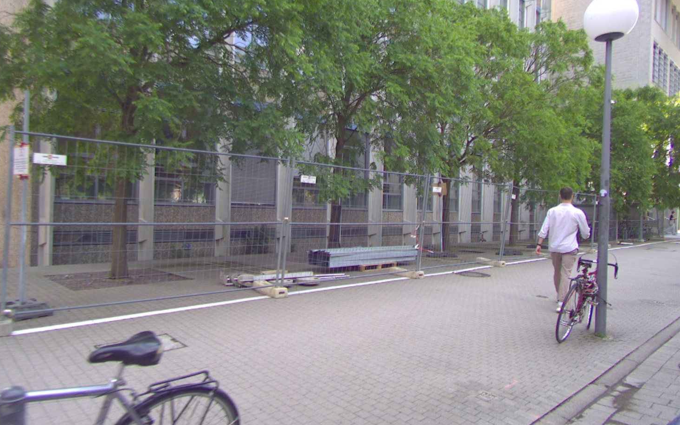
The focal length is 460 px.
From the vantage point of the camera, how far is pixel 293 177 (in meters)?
6.72

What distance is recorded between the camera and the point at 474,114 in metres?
13.9

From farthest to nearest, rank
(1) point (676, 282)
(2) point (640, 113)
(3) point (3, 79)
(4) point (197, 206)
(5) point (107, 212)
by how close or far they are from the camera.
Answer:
(2) point (640, 113), (4) point (197, 206), (5) point (107, 212), (1) point (676, 282), (3) point (3, 79)

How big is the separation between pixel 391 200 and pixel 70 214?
14630 millimetres

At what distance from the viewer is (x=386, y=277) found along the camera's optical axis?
8.96 metres

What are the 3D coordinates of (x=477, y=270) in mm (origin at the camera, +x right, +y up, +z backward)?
(3042, -1258, -10620)

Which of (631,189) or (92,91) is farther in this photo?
(631,189)

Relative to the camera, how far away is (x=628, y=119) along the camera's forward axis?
2113 cm

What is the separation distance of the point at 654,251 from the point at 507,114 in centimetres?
765

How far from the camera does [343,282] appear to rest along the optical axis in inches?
321

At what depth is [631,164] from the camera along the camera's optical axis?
20.9 metres

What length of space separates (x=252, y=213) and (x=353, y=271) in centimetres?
789

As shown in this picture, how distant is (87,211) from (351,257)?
7948mm

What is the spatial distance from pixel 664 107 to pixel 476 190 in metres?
10.0

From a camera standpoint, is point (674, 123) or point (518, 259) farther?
point (674, 123)

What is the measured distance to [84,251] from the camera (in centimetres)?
1238

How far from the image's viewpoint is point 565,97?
15935mm

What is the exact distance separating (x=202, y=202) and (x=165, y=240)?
180cm

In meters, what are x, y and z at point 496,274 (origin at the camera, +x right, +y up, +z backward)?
(3.32, -1.28, -10.21)

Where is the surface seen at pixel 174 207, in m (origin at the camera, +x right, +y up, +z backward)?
(-5.30, 0.13, -14.34)

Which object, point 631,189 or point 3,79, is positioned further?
point 631,189

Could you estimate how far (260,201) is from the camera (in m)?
16.9

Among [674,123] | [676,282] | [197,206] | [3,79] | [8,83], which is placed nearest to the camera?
[8,83]
